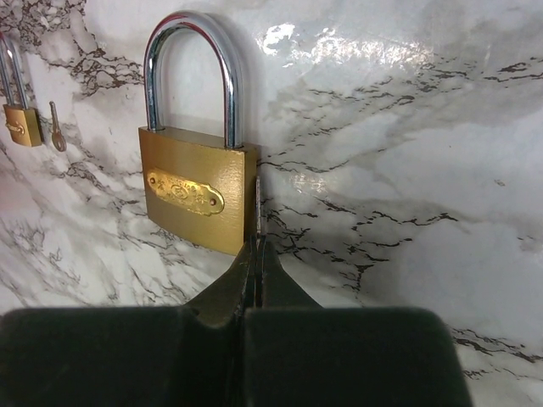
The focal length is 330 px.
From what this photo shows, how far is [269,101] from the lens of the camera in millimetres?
134

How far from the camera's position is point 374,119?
11.5 centimetres

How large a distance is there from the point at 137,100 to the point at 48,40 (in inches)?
3.26

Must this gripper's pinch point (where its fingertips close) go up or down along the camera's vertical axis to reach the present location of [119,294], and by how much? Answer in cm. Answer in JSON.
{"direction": "down", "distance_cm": 5.1}

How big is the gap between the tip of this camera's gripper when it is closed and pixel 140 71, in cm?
10.8

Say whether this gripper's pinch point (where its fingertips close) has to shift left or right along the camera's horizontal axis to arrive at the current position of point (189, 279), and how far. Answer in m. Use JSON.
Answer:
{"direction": "left", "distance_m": 0.045}

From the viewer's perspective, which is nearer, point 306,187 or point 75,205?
point 306,187

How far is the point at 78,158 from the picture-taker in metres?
0.227

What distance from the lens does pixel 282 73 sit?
127 millimetres

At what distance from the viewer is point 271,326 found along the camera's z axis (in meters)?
0.033

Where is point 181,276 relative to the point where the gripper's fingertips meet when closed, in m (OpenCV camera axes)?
(-0.051, 0.025, 0.057)

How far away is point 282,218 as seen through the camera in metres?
0.150

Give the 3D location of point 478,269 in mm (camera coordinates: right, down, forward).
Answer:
(70, 22, 113)

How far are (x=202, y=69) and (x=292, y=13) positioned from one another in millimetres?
48

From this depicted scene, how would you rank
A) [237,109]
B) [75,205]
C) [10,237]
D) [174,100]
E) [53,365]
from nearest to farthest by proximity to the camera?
[53,365]
[237,109]
[174,100]
[75,205]
[10,237]

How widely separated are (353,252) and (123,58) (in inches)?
5.90

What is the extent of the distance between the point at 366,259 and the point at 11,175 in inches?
12.70

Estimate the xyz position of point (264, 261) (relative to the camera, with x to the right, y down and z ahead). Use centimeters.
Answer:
(-0.3, 2.0, 11.7)

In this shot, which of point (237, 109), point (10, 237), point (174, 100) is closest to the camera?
point (237, 109)

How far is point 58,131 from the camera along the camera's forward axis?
228 millimetres

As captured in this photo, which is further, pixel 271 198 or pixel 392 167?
pixel 271 198

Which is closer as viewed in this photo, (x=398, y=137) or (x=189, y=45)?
(x=398, y=137)

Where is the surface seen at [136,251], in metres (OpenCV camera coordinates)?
(-0.093, 0.031, 0.226)

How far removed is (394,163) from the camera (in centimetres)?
11.6

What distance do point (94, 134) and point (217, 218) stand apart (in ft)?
0.380

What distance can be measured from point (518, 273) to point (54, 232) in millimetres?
326

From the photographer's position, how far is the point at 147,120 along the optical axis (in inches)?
6.32
